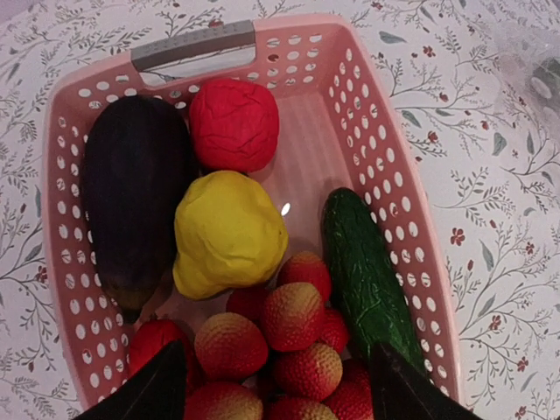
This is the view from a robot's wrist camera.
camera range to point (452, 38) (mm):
278
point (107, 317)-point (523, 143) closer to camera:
point (107, 317)
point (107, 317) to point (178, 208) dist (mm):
93
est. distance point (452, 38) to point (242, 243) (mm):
343
